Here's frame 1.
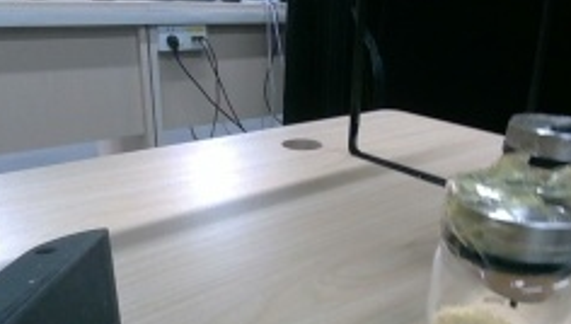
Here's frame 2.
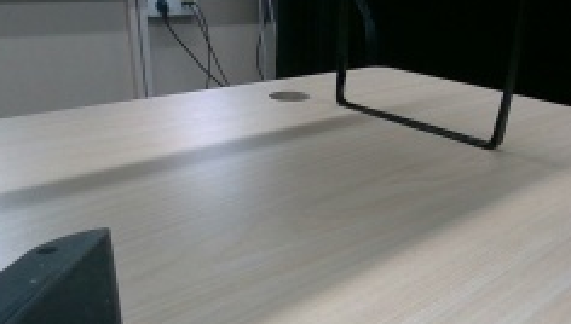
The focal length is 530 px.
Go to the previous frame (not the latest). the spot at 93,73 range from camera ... 1.67 m
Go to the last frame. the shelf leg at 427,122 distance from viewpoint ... 0.54 m
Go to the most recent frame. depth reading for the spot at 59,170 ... 0.41 m
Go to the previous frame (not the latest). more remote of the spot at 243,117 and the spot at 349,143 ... the spot at 243,117
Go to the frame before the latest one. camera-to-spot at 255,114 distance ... 2.05 m
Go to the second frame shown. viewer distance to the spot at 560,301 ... 0.25 m
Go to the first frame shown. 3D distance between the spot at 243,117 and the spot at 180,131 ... 0.27 m
